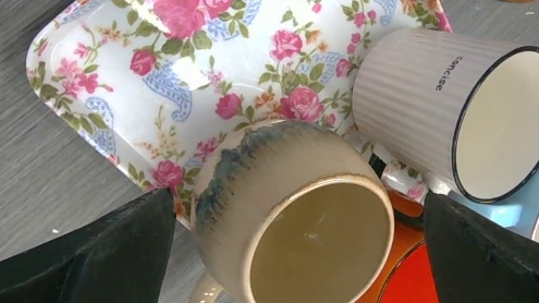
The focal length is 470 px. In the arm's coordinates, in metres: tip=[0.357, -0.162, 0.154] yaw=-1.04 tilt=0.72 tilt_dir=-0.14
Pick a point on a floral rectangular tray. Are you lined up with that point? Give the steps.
Floral rectangular tray: at (170, 19)
Spot straight below the gripper: (183, 105)
Offset right in the picture: about -0.004 m
Offset up in the picture: about 0.046 m
Picture right, in the arm's axes = (cos(yaw), sin(yaw)) = (cos(-1.04), sin(-1.04)) = (0.506, -0.862)
Picture up, in the arm's axes = (-sin(yaw), cos(yaw)) = (0.862, 0.506)
Move = offset right * picture right + offset up * picture up = -0.004 * (0.506, -0.862) + 0.046 * (0.862, 0.506) = (0.038, 0.027) m
Target = tip + move = (0.357, -0.162) + (0.038, 0.027) = (0.395, -0.135) m
Length of the move = sqrt(0.038^2 + 0.027^2) = 0.047 m
Lined up (within 0.02 m)? 0.047 >= 0.02, so no
